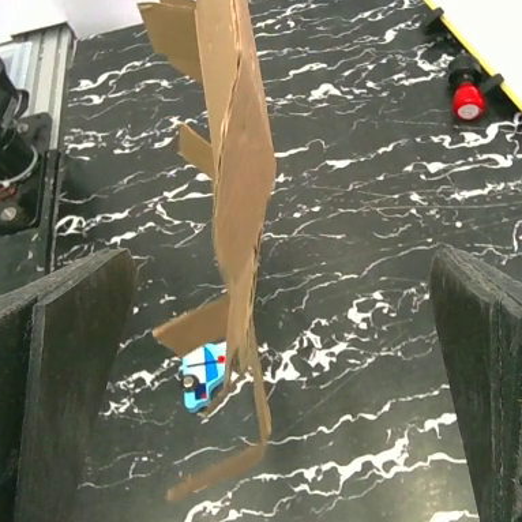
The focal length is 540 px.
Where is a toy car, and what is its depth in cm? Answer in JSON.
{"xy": [203, 365], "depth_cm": 48.9}
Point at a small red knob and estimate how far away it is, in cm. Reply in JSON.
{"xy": [470, 105], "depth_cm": 62.2}
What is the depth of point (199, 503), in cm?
43.9
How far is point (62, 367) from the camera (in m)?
0.113
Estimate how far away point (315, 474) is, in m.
0.440
